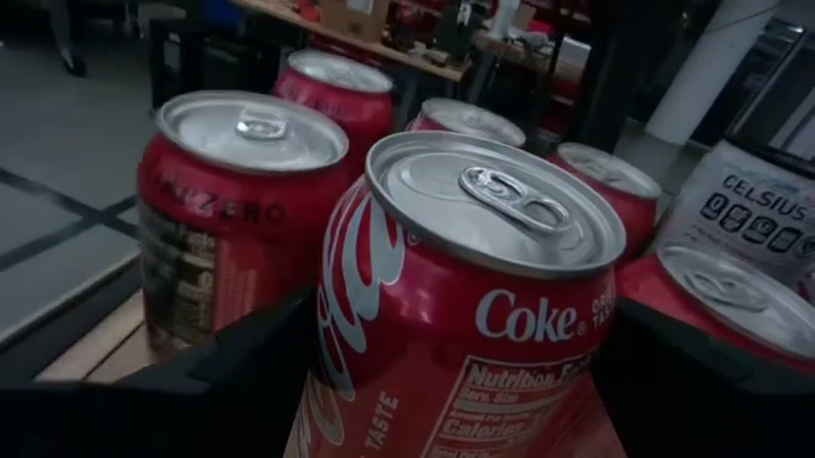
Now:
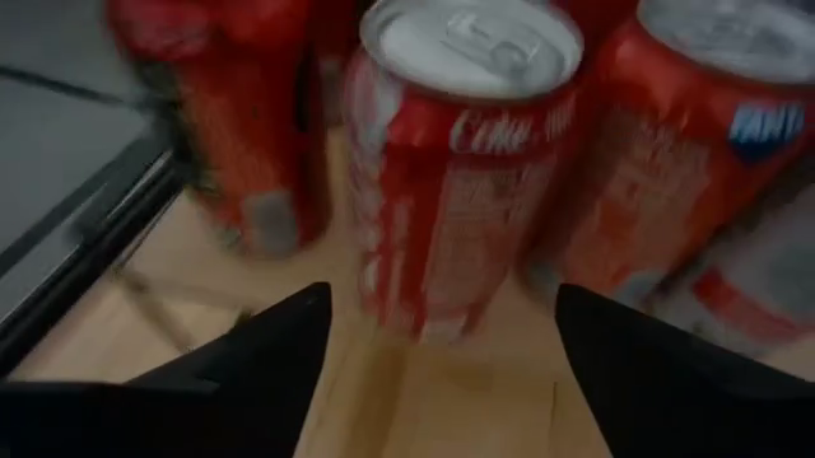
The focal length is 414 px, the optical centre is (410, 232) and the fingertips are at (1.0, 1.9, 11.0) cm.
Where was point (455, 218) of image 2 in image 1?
[466, 417]
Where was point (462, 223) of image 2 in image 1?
[475, 424]
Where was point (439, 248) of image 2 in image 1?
[433, 453]
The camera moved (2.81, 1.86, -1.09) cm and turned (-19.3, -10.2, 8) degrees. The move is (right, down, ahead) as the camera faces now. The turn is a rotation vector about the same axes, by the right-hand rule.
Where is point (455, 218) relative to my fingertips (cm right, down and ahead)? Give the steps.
In image 1: (466, 417)
Lens distortion: small
Without the rotation = (466, 417) rotated by (19.3, 10.2, -8) degrees = (551, 257)
Disparity in x = 551 − 455 = 96 px
Pixels from centre = 551 − 410 = 141 px
Depth = (focal length × move right − pixels from centre × move ahead) / disparity = (414 × 2.81 − 141 × (-1.09)) / 96 = (1163.34 − (-153.69)) / 96 = 1317.03 / 96 = 13.7 cm
Right of the camera = (x − centre x) × depth / focal length = (455 − 410) × 13.7 / 414 = 1.5 cm
Down from the camera = (y − centre y) × depth / focal length = (218 − 232) × 13.7 / 414 = -0.5 cm
Offset = (right, down, depth) − fingertips = (1.5, -0.5, 13.7) − (1.0, 1.9, 11.0) = (0.5, -2.4, 2.7) cm
Would closing now pinch that exact spot? no
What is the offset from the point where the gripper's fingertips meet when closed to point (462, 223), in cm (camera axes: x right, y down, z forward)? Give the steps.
In image 1: (475, 424)
Lens distortion: small
Without the rotation = (475, 424) rotated by (19.3, 10.2, -8) degrees = (561, 262)
Disparity in x = 561 − 462 = 99 px
Pixels from centre = 561 − 410 = 151 px
Depth = (focal length × move right − pixels from centre × move ahead) / disparity = (414 × 2.81 − 151 × (-1.09)) / 99 = (1163.34 − (-164.59)) / 99 = 1327.93 / 99 = 13.4 cm
Right of the camera = (x − centre x) × depth / focal length = (462 − 410) × 13.4 / 414 = 1.7 cm
Down from the camera = (y − centre y) × depth / focal length = (223 − 232) × 13.4 / 414 = -0.3 cm
Offset = (right, down, depth) − fingertips = (1.7, -0.3, 13.4) − (1.0, 1.9, 11.0) = (0.7, -2.2, 2.4) cm
Would closing now pinch that exact spot? no
